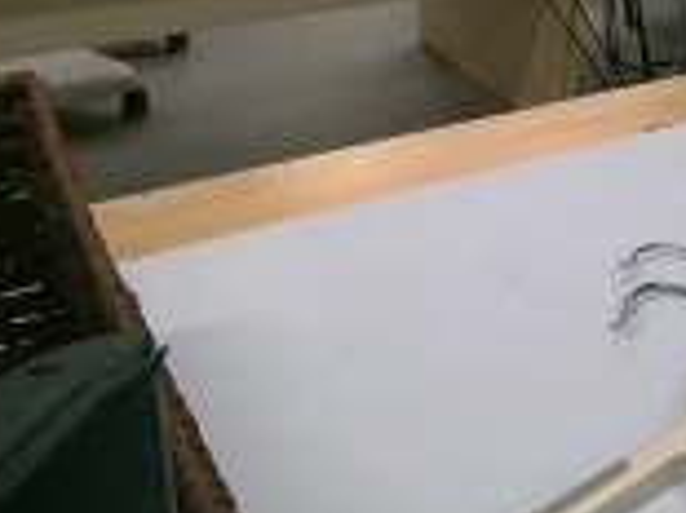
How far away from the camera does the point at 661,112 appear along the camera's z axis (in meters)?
0.633

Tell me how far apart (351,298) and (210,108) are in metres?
1.647

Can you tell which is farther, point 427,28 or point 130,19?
point 427,28

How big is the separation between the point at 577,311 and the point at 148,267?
0.200 m

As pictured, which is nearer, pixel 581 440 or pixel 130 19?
pixel 581 440

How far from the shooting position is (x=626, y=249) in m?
0.462

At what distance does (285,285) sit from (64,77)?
1.589 metres

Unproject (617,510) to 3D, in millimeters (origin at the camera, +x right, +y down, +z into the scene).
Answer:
(96, 90, 324)

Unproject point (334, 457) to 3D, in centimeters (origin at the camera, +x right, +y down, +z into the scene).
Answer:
(-0.2, 7.4, 35.6)

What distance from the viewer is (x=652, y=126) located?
0.617 m

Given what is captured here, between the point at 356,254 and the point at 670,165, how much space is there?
198 mm

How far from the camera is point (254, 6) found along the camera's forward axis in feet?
5.106

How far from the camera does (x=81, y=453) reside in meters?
0.080

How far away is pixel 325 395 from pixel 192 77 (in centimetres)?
186.9

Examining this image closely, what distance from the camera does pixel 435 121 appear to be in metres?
1.957

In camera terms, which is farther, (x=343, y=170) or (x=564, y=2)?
(x=564, y=2)

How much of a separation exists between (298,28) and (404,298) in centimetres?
204.7

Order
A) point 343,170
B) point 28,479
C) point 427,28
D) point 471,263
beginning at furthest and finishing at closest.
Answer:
point 427,28 → point 343,170 → point 471,263 → point 28,479

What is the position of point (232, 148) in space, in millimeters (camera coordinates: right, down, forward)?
(-197, -201, 1885)

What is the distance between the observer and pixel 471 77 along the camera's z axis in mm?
2130

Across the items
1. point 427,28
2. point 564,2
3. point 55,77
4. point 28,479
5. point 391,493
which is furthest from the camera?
point 427,28

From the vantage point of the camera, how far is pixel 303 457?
357mm

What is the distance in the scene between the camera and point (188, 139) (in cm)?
192.5
